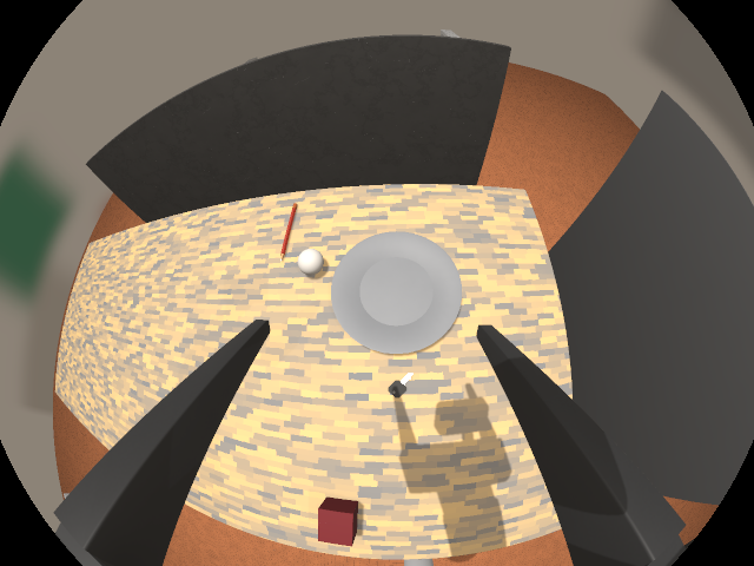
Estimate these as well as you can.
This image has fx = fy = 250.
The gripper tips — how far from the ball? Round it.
about 0.30 meters
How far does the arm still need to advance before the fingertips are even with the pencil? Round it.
about 0.36 meters
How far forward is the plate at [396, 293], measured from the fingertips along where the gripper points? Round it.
about 0.27 meters
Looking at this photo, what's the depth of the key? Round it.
about 0.33 meters
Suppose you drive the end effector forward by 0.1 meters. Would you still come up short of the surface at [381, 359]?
yep
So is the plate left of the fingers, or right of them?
right
